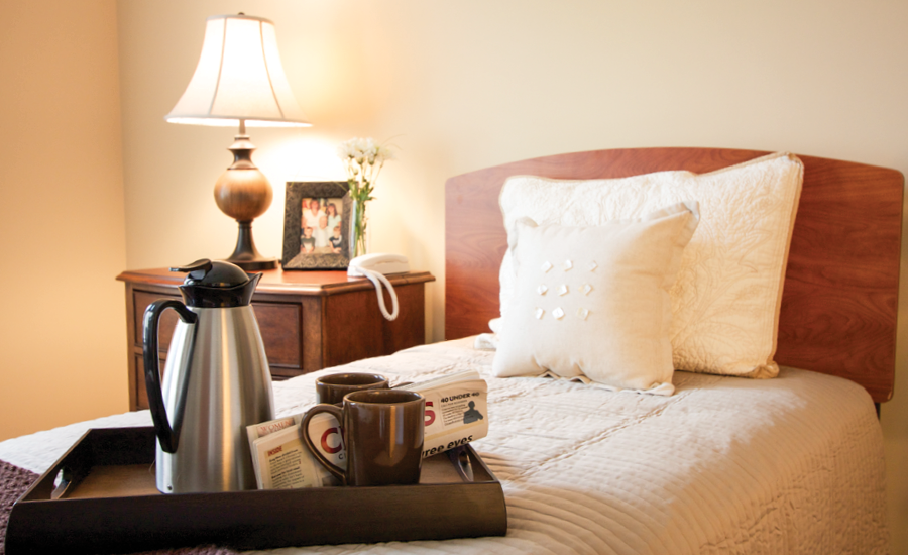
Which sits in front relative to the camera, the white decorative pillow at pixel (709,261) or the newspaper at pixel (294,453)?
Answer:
The newspaper.
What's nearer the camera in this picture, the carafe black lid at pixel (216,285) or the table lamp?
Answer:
The carafe black lid.
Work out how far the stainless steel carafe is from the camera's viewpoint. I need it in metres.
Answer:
1.14 m.
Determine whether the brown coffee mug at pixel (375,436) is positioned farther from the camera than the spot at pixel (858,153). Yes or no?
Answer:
No.
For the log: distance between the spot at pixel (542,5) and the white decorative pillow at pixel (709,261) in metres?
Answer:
0.99 m.
